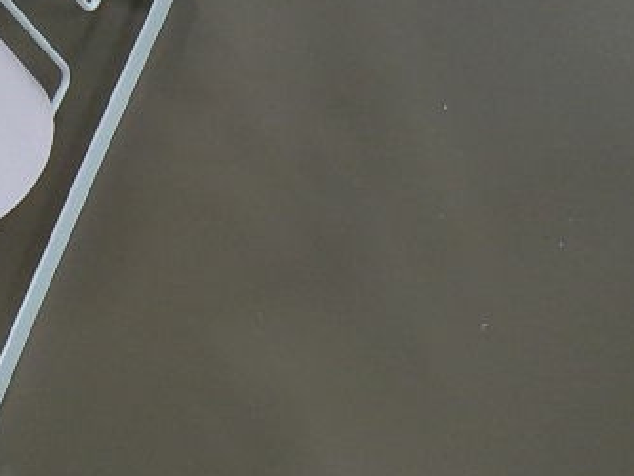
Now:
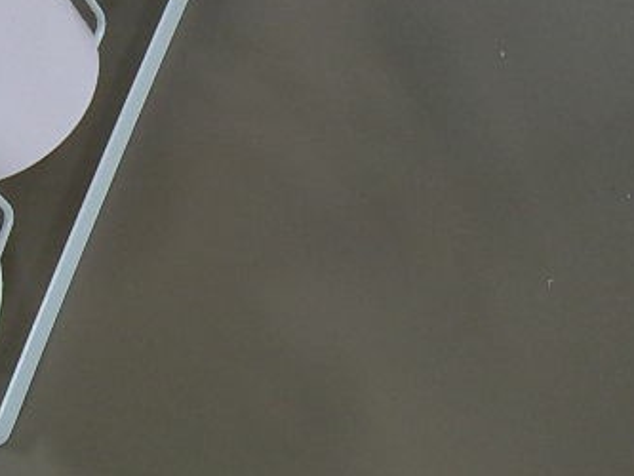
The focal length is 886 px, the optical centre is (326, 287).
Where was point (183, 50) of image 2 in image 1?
[145, 99]
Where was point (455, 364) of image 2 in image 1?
[394, 403]
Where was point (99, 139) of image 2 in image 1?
[64, 185]
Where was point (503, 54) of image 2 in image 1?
[447, 107]
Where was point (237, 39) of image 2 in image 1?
[195, 88]
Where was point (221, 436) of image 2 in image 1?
[174, 469]
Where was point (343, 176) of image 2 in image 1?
[293, 222]
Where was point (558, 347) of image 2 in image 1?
[491, 388]
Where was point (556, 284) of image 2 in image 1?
[491, 328]
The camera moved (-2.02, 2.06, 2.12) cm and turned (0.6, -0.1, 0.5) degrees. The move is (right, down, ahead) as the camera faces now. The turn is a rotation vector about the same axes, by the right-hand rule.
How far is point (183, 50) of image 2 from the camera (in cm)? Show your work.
In image 1: (145, 99)
Lens distortion: small
Without the rotation = (145, 99) rotated by (-0.6, 0.1, -0.5) degrees = (145, 110)
Disparity in y = 110 - 50 = 60 px
Pixels from centre = 110 - 287 = -177 px
Depth = (focal length × move down - pixels from centre × move ahead) / disparity = (886 × 2.06 - (-177) × 2.12) / 60 = (1825.16 - (-375.24)) / 60 = 2200.4 / 60 = 36.7 cm
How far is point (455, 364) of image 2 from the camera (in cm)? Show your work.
In image 1: (394, 403)
Lens distortion: small
Without the rotation = (394, 403) rotated by (-0.6, 0.1, -0.5) degrees = (397, 412)
Disparity in x = 397 - 455 = -58 px
Pixels from centre = 397 - 326 = 71 px
Depth = (focal length × move right - pixels from centre × move ahead) / disparity = (886 × (-2.02) - 71 × 2.12) / (-58) = (-1789.72 - 150.52) / (-58) = -1940.24 / (-58) = 33.5 cm
